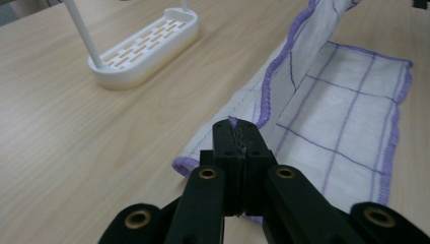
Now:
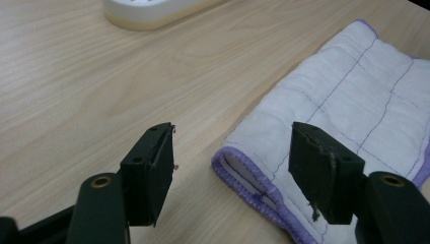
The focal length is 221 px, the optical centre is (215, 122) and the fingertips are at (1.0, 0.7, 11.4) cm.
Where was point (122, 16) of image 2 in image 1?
[112, 82]
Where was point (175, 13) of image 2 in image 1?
[155, 65]
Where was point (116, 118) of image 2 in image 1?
[122, 169]
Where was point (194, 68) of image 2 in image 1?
[178, 109]
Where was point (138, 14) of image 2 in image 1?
[124, 77]
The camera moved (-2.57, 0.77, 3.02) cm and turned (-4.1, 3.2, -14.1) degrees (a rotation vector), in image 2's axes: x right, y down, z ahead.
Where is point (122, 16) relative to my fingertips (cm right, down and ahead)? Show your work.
Match in image 1: (112, 82)
Lens distortion: small
Without the rotation = (112, 82) rotated by (4.1, -3.2, 14.1) degrees = (110, 37)
Shift in y = 37 - 16 = 21 px
Pixels from centre = 37 - 122 = -85 px
Depth = (focal length * move down - pixels from centre * move ahead) / shift = (221 * 0.77 - (-85) * 3.02) / 21 = (170.17 - (-256.7)) / 21 = 426.87 / 21 = 20.3 cm
Right of the camera = (x - centre x) * depth / focal length = (122 - 215) * 20.3 / 221 = -8.5 cm
Down from the camera = (y - centre y) * depth / focal length = (16 - 122) * 20.3 / 221 = -9.7 cm
From the fingertips = (right, down, depth) - fingertips = (-8.5, -9.7, 20.3) - (1.0, 0.7, 11.4) = (-9.5, -10.4, 8.9) cm
Between the fingers? no
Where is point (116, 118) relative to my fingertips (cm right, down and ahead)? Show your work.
Match in image 1: (122, 169)
Lens distortion: small
Without the rotation = (122, 169) rotated by (4.1, -3.2, 14.1) degrees = (101, 128)
Shift in x = 101 - 116 = -15 px
Pixels from centre = 101 - 215 = -114 px
Depth = (focal length * move right - pixels from centre * move ahead) / shift = (221 * (-2.57) - (-114) * 3.02) / (-15) = (-567.97 - (-344.28)) / (-15) = -223.69 / (-15) = 14.9 cm
Right of the camera = (x - centre x) * depth / focal length = (116 - 215) * 14.9 / 221 = -6.7 cm
Down from the camera = (y - centre y) * depth / focal length = (118 - 122) * 14.9 / 221 = -0.3 cm
From the fingertips = (right, down, depth) - fingertips = (-6.7, -0.3, 14.9) - (1.0, 0.7, 11.4) = (-7.7, -1.0, 3.5) cm
Between the fingers? no
